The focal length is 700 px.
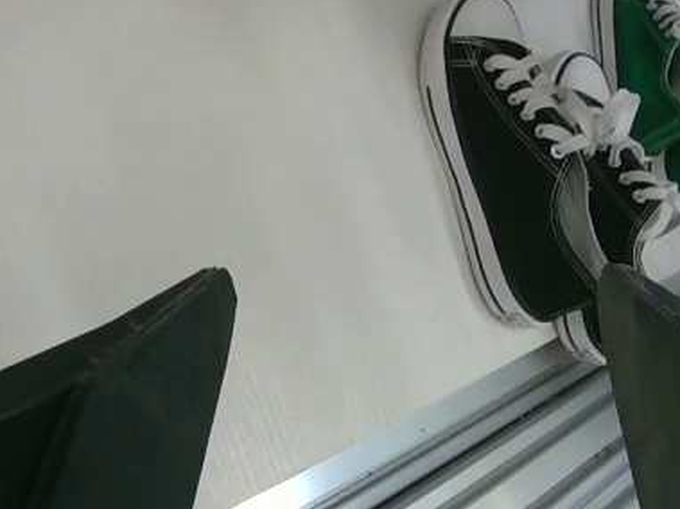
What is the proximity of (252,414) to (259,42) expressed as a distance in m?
0.222

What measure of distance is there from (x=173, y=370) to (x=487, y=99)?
388 mm

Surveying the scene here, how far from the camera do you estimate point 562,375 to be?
0.483 metres

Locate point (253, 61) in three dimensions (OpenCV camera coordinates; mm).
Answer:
(-52, -118, 425)

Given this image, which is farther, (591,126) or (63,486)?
(591,126)

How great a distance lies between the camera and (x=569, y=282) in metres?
0.421

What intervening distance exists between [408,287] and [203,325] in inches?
12.13

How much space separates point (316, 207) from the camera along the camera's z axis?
418 millimetres

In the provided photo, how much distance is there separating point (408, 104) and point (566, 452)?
0.256 metres

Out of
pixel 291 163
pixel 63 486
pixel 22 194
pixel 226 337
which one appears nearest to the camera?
pixel 63 486

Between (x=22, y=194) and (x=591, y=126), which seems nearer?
(x=22, y=194)

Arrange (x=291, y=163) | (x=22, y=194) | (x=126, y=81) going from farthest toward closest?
(x=291, y=163), (x=126, y=81), (x=22, y=194)

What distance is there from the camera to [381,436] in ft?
1.295

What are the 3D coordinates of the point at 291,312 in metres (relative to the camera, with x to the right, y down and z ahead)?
(-0.025, 0.031, 0.389)

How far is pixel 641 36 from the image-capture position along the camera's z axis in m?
0.598

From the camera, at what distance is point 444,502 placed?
0.402 m

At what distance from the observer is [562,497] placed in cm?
44.6

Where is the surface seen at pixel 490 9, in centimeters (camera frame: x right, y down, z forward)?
(11.0, -17.9, 49.3)

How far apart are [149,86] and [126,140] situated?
0.119 feet

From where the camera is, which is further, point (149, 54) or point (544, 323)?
point (544, 323)

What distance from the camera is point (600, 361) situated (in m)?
0.476

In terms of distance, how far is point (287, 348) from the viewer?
38.2 centimetres

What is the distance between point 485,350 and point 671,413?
1.161 ft
